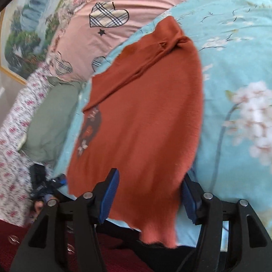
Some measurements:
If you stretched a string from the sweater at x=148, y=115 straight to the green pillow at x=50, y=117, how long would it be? About 30.2 inches
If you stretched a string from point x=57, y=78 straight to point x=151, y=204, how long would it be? About 42.4 inches
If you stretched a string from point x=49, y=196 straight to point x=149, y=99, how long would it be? About 17.5 inches
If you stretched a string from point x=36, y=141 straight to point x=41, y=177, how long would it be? About 15.2 inches
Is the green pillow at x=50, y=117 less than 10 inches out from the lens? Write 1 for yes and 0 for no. 0
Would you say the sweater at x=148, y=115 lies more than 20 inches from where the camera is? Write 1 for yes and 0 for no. 0
